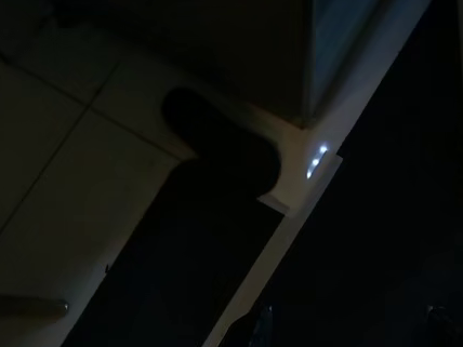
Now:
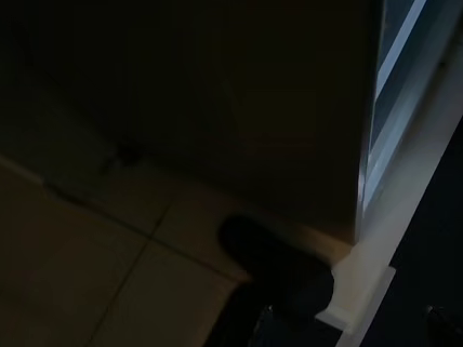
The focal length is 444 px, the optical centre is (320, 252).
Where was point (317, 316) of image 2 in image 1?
[259, 198]
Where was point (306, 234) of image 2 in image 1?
[255, 116]
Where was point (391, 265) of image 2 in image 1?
[338, 154]
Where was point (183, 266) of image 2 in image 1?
[122, 139]
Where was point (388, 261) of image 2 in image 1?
[336, 150]
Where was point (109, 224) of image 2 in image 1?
[42, 88]
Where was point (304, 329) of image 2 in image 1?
[246, 210]
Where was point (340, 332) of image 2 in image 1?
[281, 216]
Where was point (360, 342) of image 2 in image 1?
[301, 226]
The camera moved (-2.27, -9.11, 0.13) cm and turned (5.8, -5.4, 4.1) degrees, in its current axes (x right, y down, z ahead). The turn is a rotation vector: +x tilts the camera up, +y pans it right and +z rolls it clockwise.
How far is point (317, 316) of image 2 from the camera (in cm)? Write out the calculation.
In image 1: (259, 198)
Lens distortion: small
With the camera's turn undone = (259, 198) rotated by (-5.8, 5.4, -4.1) degrees = (299, 246)
Disparity in y = 246 - 316 = -70 px
Pixels from centre = 246 - 252 = -6 px
Depth = (focal length × move down - pixels from centre × move ahead) / disparity = (444 × (-9.11) - (-6) × 0.13) / (-70) = (-4044.84 - (-0.78)) / (-70) = -4044.06 / (-70) = 57.8 cm
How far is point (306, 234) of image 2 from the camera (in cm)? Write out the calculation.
In image 1: (255, 116)
Lens distortion: small
With the camera's turn undone = (255, 116) rotated by (-5.8, 5.4, -4.1) degrees = (291, 168)
Disparity in y = 168 - 234 = -66 px
Pixels from centre = 168 - 252 = -84 px
Depth = (focal length × move down - pixels from centre × move ahead) / disparity = (444 × (-9.11) - (-84) × 0.13) / (-66) = (-4044.84 - (-10.92)) / (-66) = -4033.92 / (-66) = 61.1 cm
